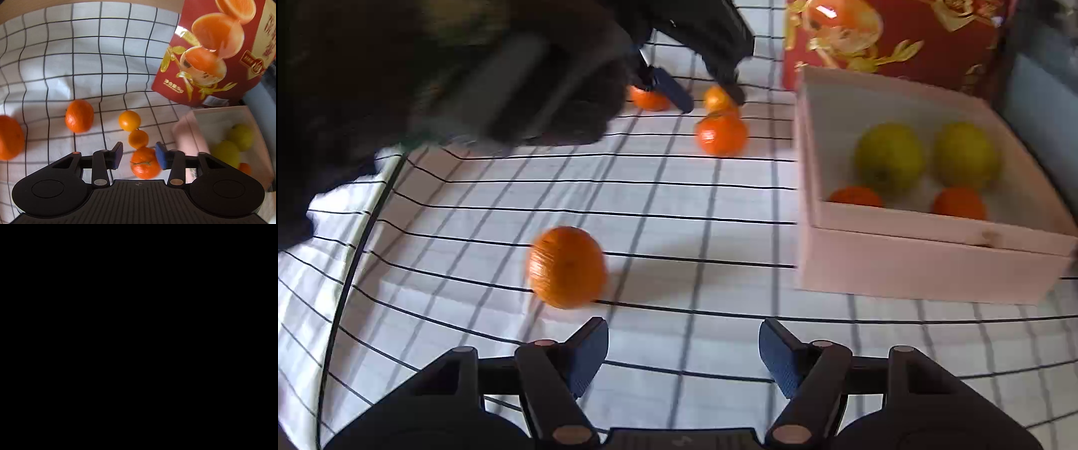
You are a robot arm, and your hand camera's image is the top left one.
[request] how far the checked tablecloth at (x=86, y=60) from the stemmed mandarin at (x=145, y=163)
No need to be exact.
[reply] approx. 17 cm
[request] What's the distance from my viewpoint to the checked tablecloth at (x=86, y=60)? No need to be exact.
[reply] approx. 18 cm
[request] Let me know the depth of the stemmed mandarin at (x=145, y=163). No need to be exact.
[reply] approx. 15 cm
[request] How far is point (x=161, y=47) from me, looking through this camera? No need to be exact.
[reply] approx. 24 cm
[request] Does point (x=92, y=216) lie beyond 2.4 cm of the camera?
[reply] yep
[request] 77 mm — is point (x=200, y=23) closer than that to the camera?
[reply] nope
